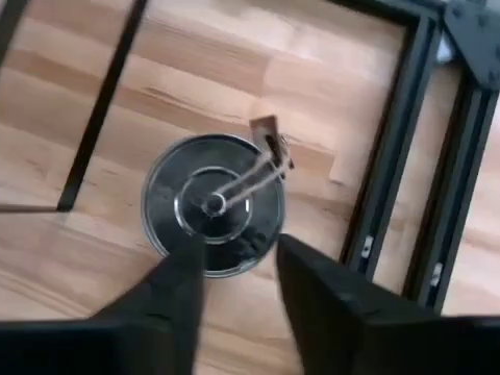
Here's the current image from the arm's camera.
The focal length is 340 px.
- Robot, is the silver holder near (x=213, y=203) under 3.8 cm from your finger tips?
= Nope.
